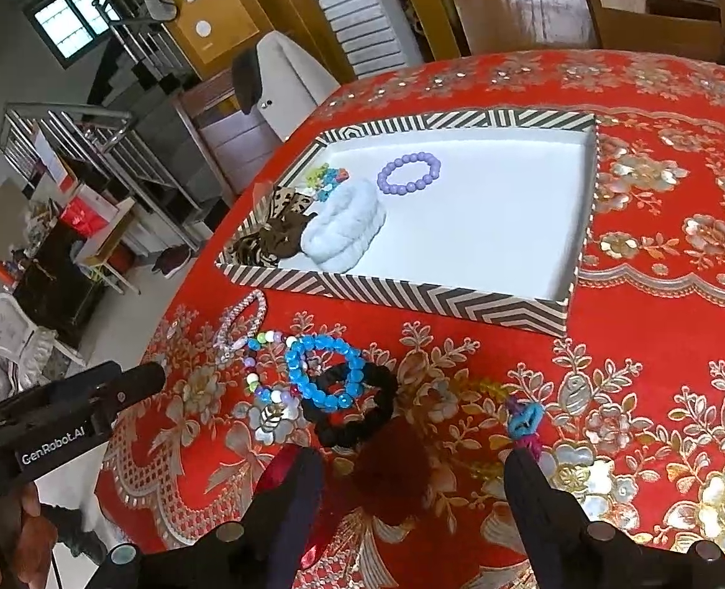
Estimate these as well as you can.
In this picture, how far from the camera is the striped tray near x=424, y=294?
24.0 cm
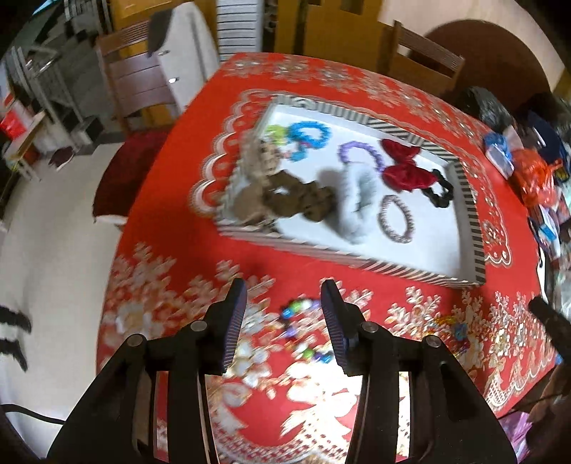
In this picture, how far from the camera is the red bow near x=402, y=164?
27.0 cm
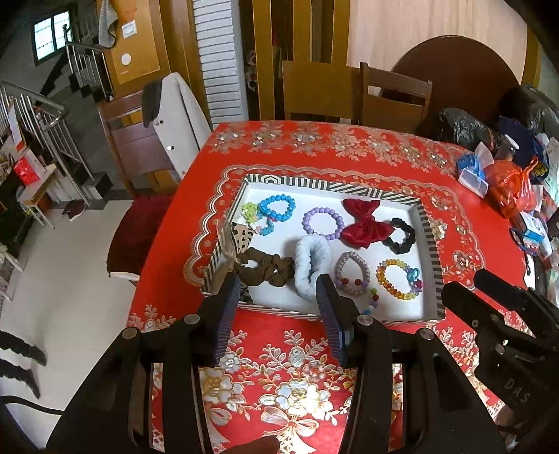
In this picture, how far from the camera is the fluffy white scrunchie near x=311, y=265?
26.4 cm
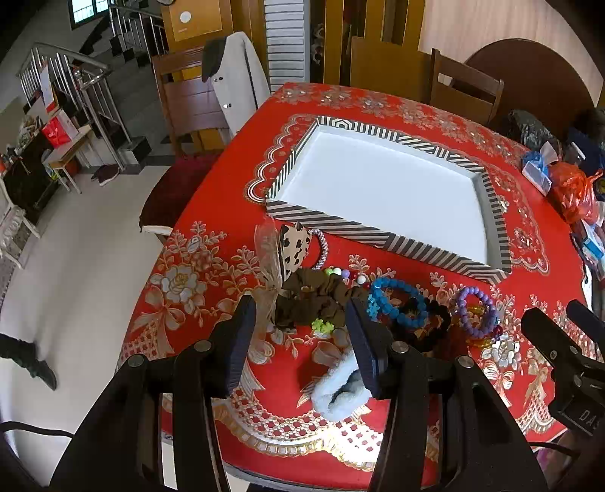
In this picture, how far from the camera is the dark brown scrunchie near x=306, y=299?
20.4 cm
